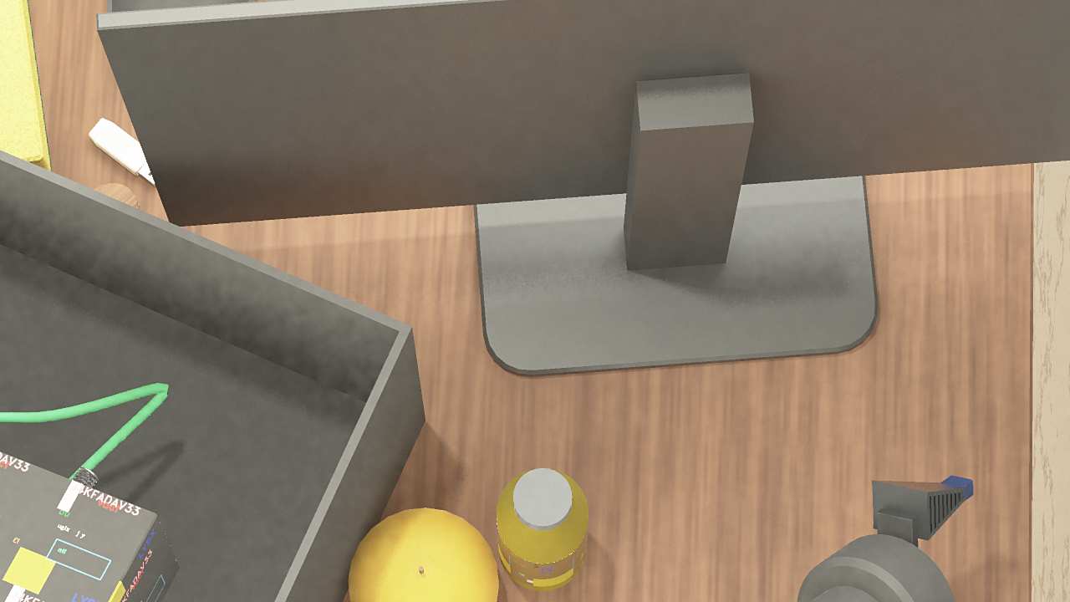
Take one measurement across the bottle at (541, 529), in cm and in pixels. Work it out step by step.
Physical span ≈ 4.6 cm
Opposite edges: (497, 529), (587, 529)
Span in the image = 587 − 497 = 90 px
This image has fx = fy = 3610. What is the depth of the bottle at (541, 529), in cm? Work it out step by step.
Depth = focal length × physical span / span in the image = 3610 × 4.6 / 90 = 184.5 cm
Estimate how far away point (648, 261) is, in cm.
199.0
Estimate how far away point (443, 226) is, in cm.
202.3
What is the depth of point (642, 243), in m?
1.95
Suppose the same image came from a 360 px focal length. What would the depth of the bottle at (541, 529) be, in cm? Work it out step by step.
Depth = focal length × physical span / span in the image = 360 × 4.6 / 90 = 18.4 cm
